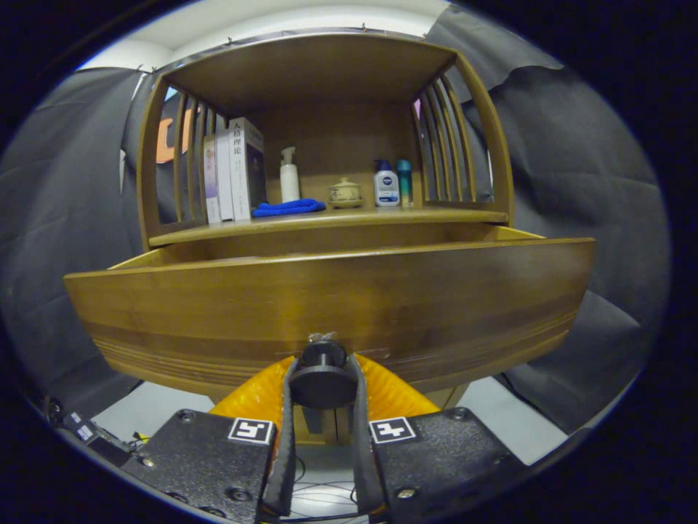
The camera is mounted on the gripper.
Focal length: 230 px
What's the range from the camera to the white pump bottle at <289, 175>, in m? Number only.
0.531
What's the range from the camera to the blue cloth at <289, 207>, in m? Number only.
0.460
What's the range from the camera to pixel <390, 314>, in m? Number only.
0.130
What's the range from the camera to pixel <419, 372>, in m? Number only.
0.142
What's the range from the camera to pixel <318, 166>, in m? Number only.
0.569
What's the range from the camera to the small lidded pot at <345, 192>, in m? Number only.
0.520
